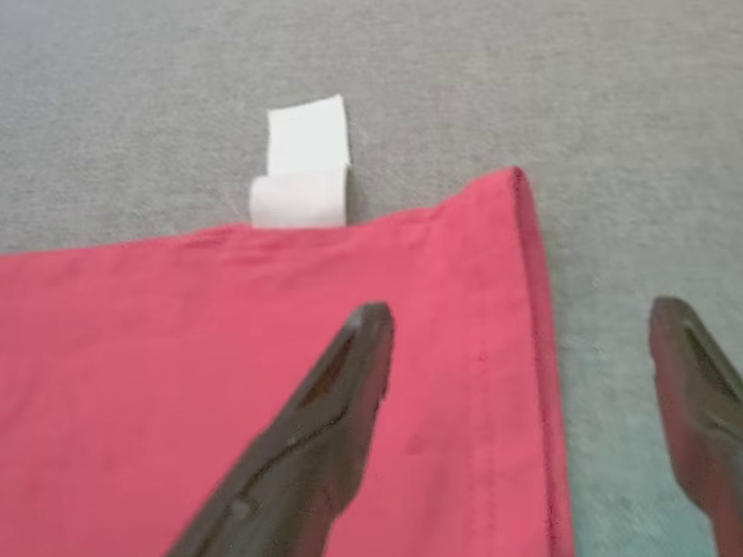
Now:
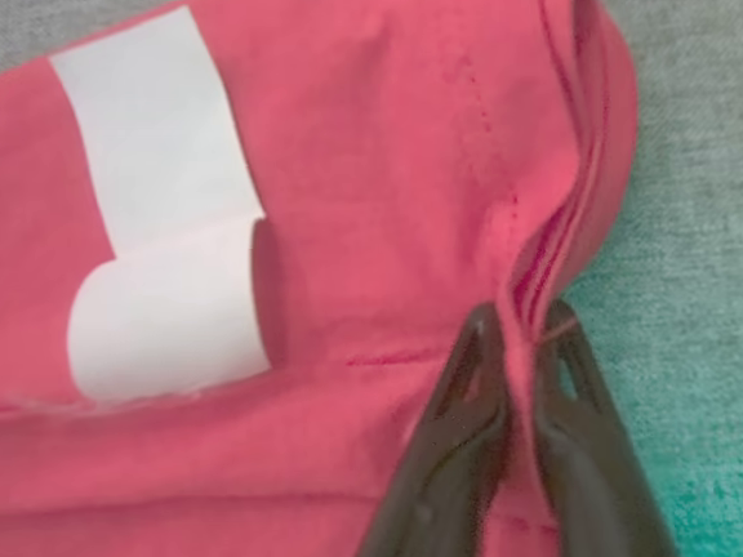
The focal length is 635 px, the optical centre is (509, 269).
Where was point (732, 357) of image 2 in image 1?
[623, 514]
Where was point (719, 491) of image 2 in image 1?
out of view
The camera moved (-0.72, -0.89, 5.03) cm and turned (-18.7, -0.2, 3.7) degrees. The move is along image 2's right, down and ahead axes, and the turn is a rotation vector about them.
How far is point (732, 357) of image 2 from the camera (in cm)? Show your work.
In image 1: (623, 514)
Lens distortion: small
With the camera's turn undone = (623, 514) rotated by (18.7, 0.2, -3.7) degrees = (626, 289)
Shift in x = 626 - 732 = -106 px
Pixels from centre = 626 - 509 = 117 px
Depth = (focal length · move right - pixels from centre · move ahead) / shift = (635 · (-0.72) - 117 · 5.03) / (-106) = (-457.2 - 588.51) / (-106) = -1045.71 / (-106) = 9.9 cm
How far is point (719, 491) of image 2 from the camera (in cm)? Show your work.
In image 1: out of view, so can't triangulate
Estimated depth ≈ 9.5 cm
